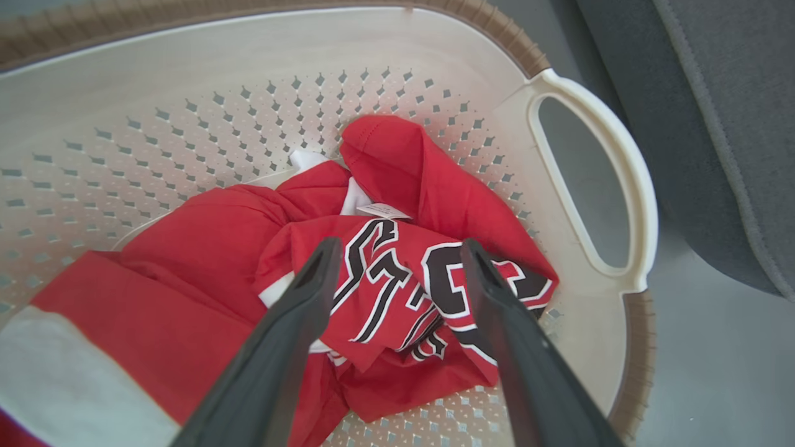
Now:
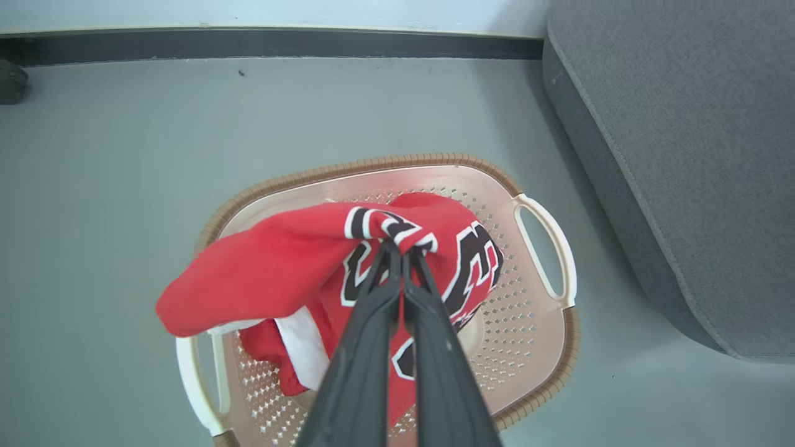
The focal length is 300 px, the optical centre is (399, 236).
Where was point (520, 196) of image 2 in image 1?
[545, 75]
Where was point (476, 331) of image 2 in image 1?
hidden
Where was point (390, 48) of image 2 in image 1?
out of view
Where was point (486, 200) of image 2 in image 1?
[471, 92]
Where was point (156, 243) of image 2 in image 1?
out of view
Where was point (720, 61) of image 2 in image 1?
out of view
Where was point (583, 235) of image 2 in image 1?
[593, 144]
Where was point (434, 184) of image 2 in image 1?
[366, 62]
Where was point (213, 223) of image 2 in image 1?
out of view
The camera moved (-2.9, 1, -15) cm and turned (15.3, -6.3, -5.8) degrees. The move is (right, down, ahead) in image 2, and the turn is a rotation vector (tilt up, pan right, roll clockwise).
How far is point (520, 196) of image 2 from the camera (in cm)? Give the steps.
In image 1: (545, 75)
Lens distortion: small
Without the rotation = (545, 75) rotated by (-15.3, 6.3, 5.8) degrees = (583, 177)
Disparity in x = 583 - 520 = 63 px
Pixels from centre = 583 - 399 = 184 px
Depth = (focal length * move right - pixels from centre * move ahead) / disparity = (300 * (-2.9) - 184 * (-15)) / 63 = (-870 - (-2760)) / 63 = 1890 / 63 = 30.0 cm
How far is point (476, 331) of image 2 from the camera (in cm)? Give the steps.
In image 1: hidden, so can't triangulate
Depth by eye ~ 36.9 cm
